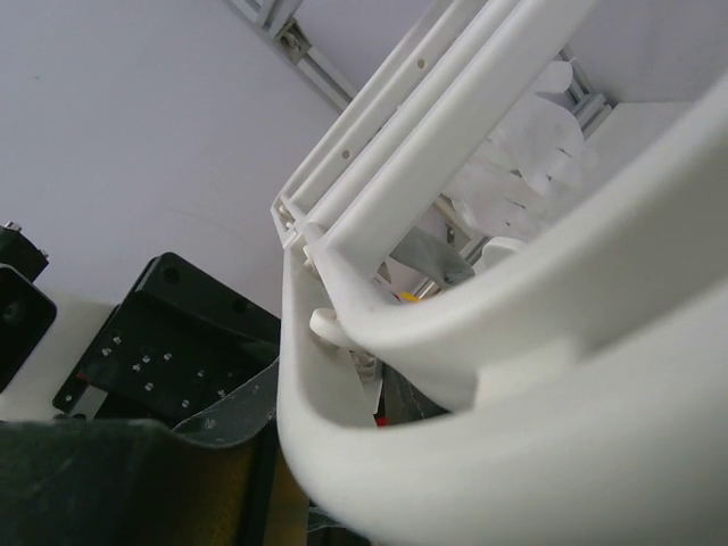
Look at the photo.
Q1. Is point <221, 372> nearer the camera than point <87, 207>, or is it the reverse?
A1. point <221, 372>

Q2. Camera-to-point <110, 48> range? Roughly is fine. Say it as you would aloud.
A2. fifty-six centimetres

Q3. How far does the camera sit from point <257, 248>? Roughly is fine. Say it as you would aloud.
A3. seventy-one centimetres

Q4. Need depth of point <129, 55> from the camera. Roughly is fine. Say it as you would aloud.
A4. fifty-seven centimetres

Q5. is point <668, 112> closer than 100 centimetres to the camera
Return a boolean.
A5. true

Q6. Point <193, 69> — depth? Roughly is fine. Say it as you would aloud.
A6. sixty centimetres

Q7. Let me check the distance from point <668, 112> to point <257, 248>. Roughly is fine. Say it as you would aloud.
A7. sixty-five centimetres

